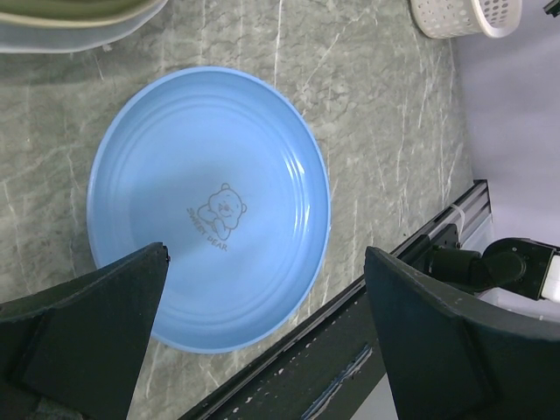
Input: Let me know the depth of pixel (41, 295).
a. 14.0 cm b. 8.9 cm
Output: b. 8.9 cm
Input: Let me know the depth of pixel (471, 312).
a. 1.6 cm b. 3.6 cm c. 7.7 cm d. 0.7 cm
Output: c. 7.7 cm
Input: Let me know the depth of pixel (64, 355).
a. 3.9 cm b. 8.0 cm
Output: b. 8.0 cm
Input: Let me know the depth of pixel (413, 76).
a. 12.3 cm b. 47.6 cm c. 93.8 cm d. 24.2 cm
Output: b. 47.6 cm
